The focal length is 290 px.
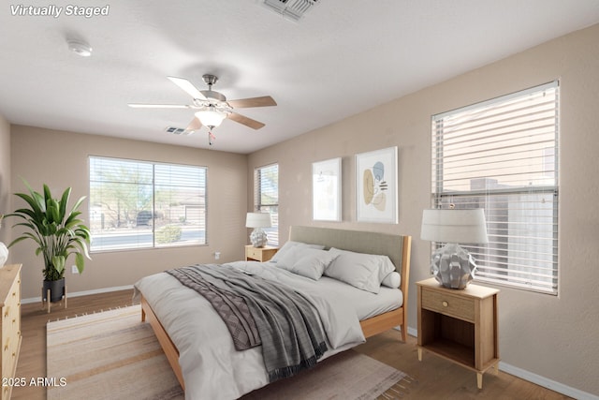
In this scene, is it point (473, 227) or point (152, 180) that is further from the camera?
point (152, 180)

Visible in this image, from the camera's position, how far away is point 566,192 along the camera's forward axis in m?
2.16

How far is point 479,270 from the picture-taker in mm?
2695

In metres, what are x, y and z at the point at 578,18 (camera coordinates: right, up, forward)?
(1.86, 1.21, 1.96)

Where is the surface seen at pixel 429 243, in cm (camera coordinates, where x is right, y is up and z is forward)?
(134, -45, 304)

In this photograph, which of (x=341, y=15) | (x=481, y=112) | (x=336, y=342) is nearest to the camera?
(x=341, y=15)

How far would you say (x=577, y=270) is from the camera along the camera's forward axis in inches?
82.7

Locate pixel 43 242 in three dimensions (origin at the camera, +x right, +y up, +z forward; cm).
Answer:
(-368, -60, 422)

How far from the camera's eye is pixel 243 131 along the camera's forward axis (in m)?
4.66

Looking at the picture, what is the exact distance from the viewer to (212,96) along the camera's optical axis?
2531mm

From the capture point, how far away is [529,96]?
93.8 inches

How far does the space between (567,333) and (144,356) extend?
11.3 feet

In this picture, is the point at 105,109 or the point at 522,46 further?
the point at 105,109

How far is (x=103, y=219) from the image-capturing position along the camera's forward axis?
4.89 m

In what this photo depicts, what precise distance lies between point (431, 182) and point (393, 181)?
1.49ft

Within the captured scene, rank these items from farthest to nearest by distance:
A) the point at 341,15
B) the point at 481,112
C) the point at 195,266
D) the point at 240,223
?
the point at 240,223
the point at 195,266
the point at 481,112
the point at 341,15

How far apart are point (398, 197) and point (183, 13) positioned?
2.62 meters

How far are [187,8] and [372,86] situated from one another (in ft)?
6.14

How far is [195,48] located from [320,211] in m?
2.79

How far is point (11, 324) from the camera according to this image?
2.40 meters

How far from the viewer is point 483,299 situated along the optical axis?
7.25 ft

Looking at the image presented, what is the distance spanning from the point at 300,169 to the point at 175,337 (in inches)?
132

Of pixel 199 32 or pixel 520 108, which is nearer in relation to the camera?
pixel 199 32
